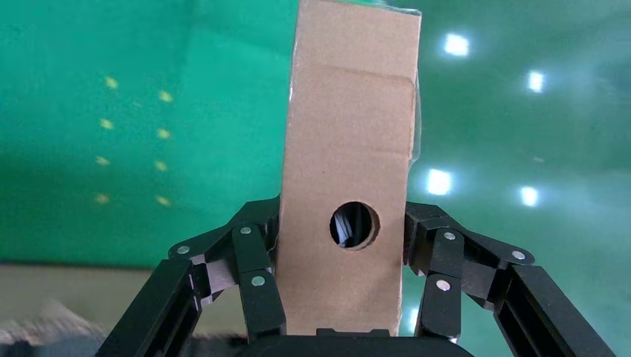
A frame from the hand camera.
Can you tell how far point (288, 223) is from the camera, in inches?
around 5.0 inches
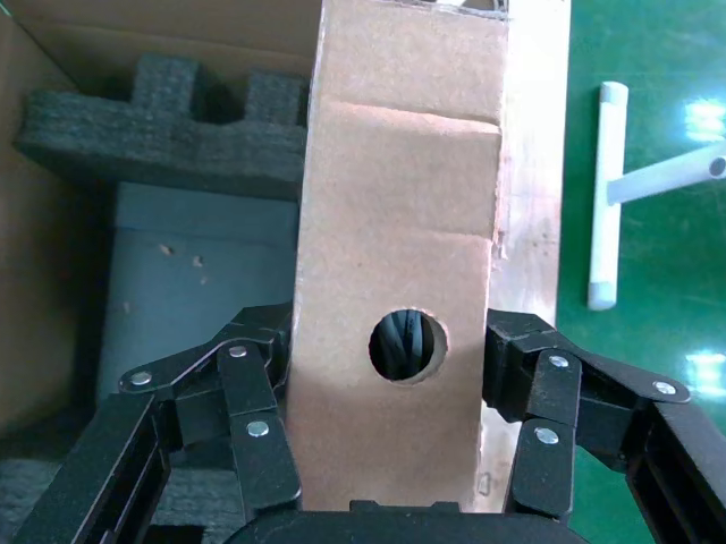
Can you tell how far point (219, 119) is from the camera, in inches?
around 16.4 inches
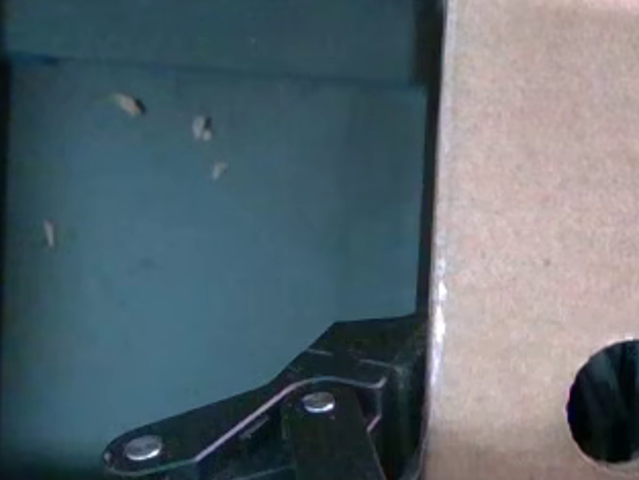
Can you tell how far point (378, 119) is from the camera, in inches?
around 14.5 inches
